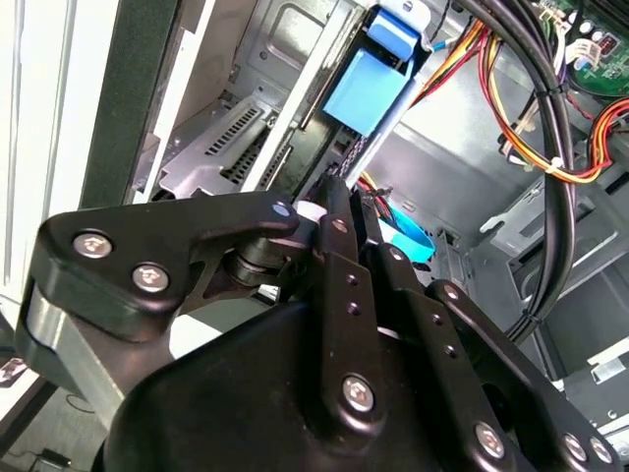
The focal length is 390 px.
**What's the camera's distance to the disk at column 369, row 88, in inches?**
5.6 inches

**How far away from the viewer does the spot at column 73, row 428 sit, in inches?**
104.2 inches

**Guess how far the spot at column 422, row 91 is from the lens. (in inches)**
8.7 inches

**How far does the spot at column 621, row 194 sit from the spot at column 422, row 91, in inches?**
5.2 inches

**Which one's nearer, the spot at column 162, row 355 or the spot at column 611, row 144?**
The spot at column 162, row 355

